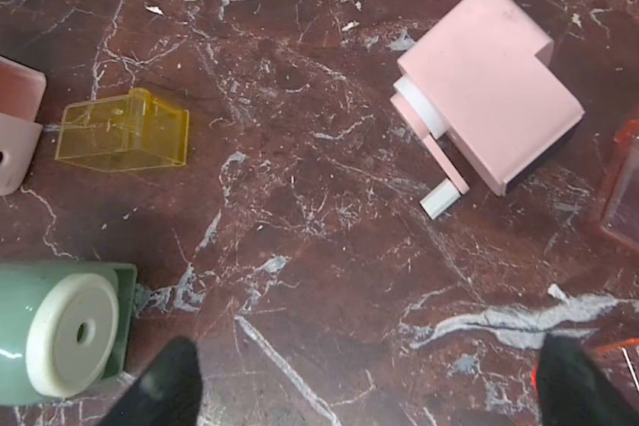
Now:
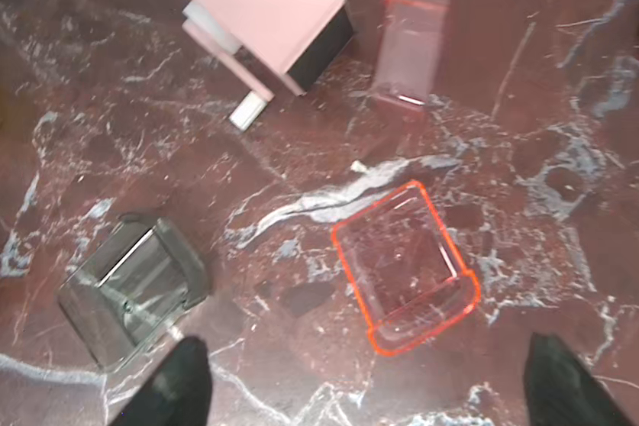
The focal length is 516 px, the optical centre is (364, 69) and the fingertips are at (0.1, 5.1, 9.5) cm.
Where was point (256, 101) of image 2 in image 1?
[450, 191]
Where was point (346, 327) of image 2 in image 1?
out of view
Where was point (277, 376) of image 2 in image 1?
out of view
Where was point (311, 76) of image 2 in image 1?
[519, 179]
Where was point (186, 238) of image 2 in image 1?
[357, 320]
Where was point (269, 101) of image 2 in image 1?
[463, 193]
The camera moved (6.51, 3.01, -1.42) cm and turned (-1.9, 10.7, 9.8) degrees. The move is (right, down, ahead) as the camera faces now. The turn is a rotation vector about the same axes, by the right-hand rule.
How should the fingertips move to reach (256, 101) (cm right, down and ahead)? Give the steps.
In image 1: (450, 191)
Lens distortion: small
With the camera's turn undone = (450, 191) rotated by (1.9, -10.7, -9.8) degrees = (371, 163)
Parallax in x = 371 − 256 = 115 px
Pixels from centre = 371 − 364 = 7 px
Depth = (focal length × move right − pixels from centre × move ahead) ÷ parallax = (516 × 6.51 − 7 × (-1.42)) ÷ 115 = (3359.16 − (-9.94)) ÷ 115 = 3369.1 ÷ 115 = 29.3 cm
Right of the camera = (x − centre x) × depth ÷ focal length = (256 − 364) × 29.3 ÷ 516 = -6.1 cm
Down from the camera = (y − centre y) × depth ÷ focal length = (101 − 69) × 29.3 ÷ 516 = 1.8 cm
From the fingertips = (right, down, depth) − fingertips = (-6.1, 1.8, 29.3) − (0.1, 5.1, 9.5) = (-6.2, -3.3, 19.8) cm
Would the fingertips close on that exact spot? no
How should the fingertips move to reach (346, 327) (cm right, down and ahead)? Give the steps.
In image 1: out of view, so can't triangulate
Depth by eye ≈ 26.9 cm
Right of the camera ≈ -0.9 cm
Down from the camera ≈ 12.6 cm
From the fingertips = (right, down, depth) − fingertips = (-0.9, 12.6, 26.9) − (0.1, 5.1, 9.5) = (-1.0, 7.5, 17.4) cm
Would the fingertips close on that exact spot? no
